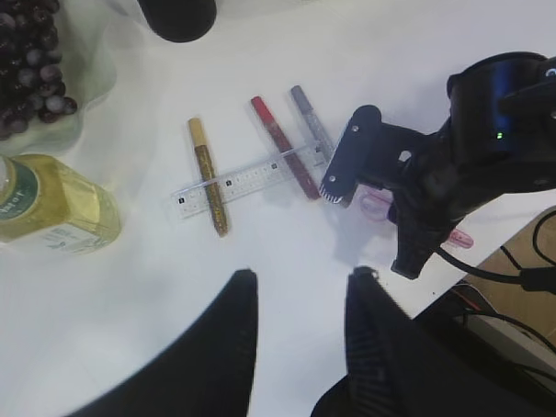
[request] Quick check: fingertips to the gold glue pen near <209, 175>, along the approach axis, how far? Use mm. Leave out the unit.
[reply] 337
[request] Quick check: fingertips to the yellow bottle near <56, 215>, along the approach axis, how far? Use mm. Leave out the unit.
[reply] 199
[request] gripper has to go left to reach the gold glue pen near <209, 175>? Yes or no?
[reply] yes
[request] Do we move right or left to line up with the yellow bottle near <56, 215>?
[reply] left
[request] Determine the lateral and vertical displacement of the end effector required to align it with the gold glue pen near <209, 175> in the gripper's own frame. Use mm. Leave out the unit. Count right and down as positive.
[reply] [-93, 90]
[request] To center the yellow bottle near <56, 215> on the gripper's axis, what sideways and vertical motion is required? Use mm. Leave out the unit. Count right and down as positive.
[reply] [-177, 69]
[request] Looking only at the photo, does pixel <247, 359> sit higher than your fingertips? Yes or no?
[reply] no
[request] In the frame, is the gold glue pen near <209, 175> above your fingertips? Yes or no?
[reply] yes
